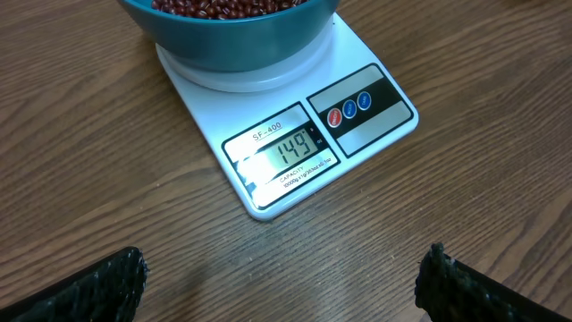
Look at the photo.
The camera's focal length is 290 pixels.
Prompt: Distance from the jaw tips to the white scale near x=298, y=117 along the approach axis? A rough figure will do. Use a full sentence.
Response: Only counting the approach direction, the white scale near x=298, y=117 is forward of the fingertip plane by 5 in.

Prompt: Tell me the end-effector-frame translation to the bowl near x=237, y=45. A rough figure will do. Use a full sentence.
Response: Seen from the gripper's frame, the fingertips reach the bowl near x=237, y=45 by moving 1 in left, 2 in up and 4 in forward.

